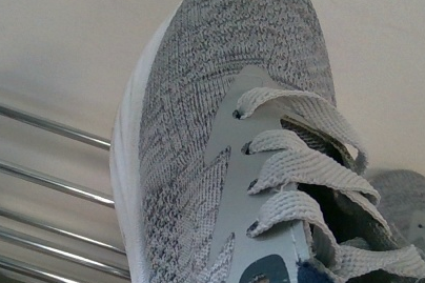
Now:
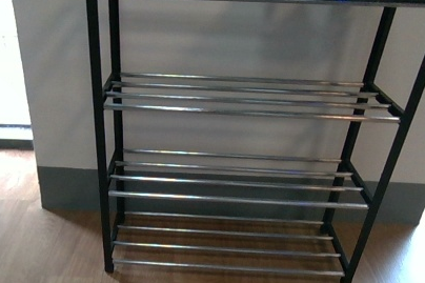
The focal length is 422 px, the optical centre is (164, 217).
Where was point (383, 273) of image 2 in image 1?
out of view
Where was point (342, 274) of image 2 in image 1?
out of view
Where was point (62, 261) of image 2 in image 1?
out of view
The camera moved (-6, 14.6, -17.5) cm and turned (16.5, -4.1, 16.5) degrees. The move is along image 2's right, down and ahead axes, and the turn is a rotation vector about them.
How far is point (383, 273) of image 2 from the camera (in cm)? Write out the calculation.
Same point in image 1: out of view, so can't triangulate
Depth ≈ 89.0 cm
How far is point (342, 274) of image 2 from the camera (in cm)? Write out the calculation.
Same point in image 1: out of view, so can't triangulate
Depth ≈ 86.4 cm
